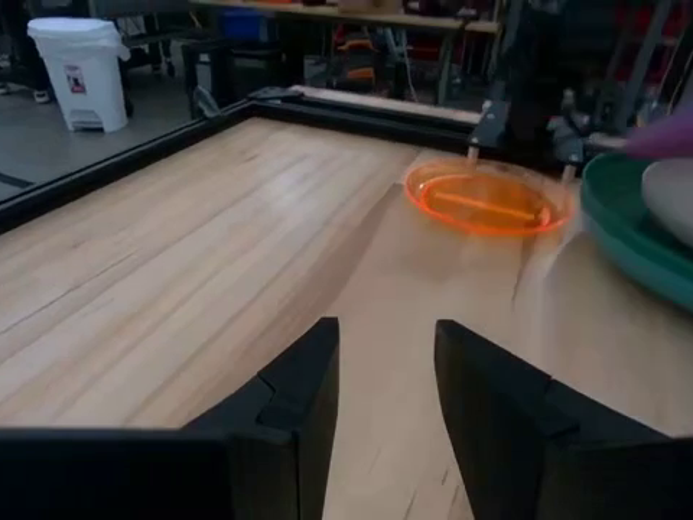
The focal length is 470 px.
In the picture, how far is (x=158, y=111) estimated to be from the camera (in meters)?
3.28

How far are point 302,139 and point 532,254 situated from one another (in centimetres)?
32.4

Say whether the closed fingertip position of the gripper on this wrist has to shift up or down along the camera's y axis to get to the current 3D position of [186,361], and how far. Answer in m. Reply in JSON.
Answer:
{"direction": "down", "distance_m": 0.038}

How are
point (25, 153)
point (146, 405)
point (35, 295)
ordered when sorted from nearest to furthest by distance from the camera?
point (146, 405) < point (35, 295) < point (25, 153)

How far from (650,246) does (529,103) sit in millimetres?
256

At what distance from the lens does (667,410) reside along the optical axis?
0.814 feet

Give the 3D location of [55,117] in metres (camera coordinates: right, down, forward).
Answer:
(-1.928, -0.942, 3.107)

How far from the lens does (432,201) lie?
0.45 m

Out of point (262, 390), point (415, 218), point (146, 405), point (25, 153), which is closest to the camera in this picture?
point (262, 390)

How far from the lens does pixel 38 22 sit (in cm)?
270.3

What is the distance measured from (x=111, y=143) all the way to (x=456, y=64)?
215.0cm

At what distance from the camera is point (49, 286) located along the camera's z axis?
0.32 m

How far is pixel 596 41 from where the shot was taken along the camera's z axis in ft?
1.52

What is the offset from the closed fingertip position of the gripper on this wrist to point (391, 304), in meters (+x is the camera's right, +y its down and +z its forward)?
(0.019, 0.010, 0.208)

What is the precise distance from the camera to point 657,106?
10.237 feet

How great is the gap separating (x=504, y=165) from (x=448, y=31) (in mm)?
2156

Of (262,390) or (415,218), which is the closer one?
(262,390)

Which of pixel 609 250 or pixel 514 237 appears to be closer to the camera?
pixel 609 250

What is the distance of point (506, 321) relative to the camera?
306 mm

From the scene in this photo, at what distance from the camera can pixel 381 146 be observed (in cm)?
57.2

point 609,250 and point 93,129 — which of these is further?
point 93,129

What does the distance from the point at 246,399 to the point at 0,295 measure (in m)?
0.32

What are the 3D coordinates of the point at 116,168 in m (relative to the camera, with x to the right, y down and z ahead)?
(-0.228, -0.091, 0.465)

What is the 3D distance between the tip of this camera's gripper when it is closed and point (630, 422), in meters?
0.06

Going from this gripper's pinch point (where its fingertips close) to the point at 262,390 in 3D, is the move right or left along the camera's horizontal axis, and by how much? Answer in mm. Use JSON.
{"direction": "left", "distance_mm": 24}

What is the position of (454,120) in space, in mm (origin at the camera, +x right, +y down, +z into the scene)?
(141, -183, 615)

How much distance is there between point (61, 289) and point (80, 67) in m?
3.00
